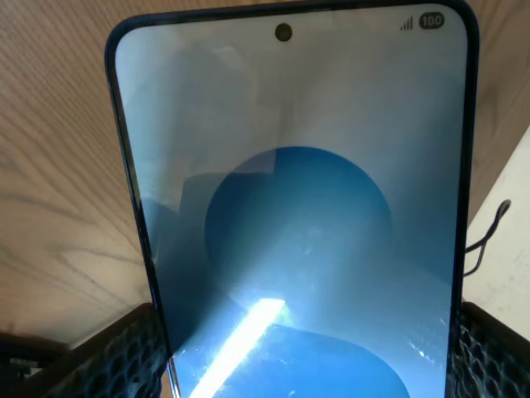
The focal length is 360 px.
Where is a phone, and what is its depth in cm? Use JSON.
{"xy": [293, 104], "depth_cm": 7.3}
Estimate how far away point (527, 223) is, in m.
0.59
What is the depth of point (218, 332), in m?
0.09
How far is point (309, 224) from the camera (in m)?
0.08
